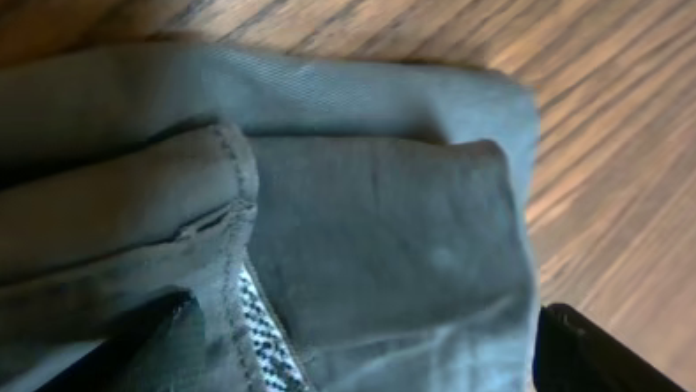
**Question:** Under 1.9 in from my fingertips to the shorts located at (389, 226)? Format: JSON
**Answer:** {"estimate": true}

